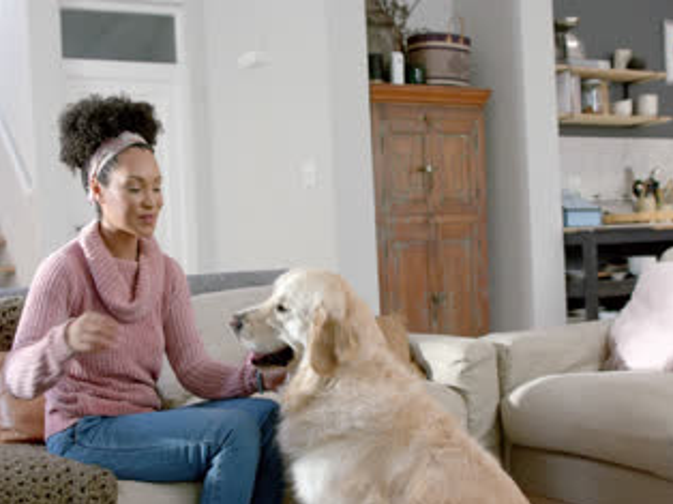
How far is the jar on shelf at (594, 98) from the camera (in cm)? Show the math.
Opposite edges: (594, 79), (594, 114)
Real size ≈ 21.7 cm
Size in pixels = 114 - 79 = 35 px
Focal length ≈ 880 px
Distance = focal length × real size / size in pixels = 880 × 21.7 / 35 = 545.6 cm
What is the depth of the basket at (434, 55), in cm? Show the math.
Opposite edges: (406, 58), (470, 58)
Real size ≈ 33.9 cm
Size in pixels = 470 - 406 = 64 px
Distance = focal length × real size / size in pixels = 880 × 33.9 / 64 = 466.1 cm
